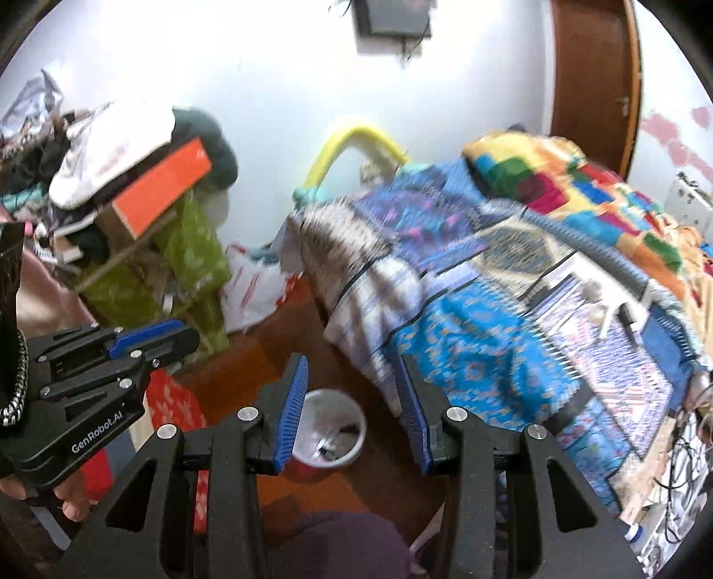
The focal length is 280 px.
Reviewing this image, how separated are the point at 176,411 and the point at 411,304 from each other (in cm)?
65.1

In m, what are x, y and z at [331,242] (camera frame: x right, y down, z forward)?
(-0.030, -0.093, 0.484)

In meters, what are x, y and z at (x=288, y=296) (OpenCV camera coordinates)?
(-0.235, 0.009, 1.084)

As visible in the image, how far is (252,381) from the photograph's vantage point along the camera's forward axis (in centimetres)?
84.2

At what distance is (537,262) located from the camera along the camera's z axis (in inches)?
16.39

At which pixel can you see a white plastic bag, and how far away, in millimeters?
(250, 285), 927 millimeters

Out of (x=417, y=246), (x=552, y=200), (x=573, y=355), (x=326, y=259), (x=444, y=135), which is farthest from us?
(x=444, y=135)

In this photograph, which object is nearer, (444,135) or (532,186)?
(532,186)

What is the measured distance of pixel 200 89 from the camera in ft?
2.17

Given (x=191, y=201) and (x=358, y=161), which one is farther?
(x=358, y=161)

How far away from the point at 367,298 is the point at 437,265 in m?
0.13

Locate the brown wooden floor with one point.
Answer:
(263, 352)

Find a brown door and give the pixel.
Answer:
(593, 80)

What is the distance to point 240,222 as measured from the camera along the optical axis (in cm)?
108.1

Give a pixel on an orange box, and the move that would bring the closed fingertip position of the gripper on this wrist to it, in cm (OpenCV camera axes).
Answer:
(165, 187), offset (-37.3, -25.5, 31.1)

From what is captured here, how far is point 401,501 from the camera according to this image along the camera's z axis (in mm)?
546

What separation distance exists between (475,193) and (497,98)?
4.710 feet

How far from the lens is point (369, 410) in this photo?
2.421 feet

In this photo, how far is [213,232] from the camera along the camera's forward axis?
0.68m

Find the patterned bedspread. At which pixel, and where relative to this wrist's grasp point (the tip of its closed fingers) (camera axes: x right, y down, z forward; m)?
(468, 321), offset (0.169, 0.001, 0.232)

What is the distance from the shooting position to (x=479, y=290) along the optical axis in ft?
1.30

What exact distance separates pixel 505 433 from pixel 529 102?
274.2 cm

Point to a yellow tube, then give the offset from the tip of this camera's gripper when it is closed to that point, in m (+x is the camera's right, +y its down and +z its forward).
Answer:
[357, 131], offset (0.041, -0.756, 0.929)
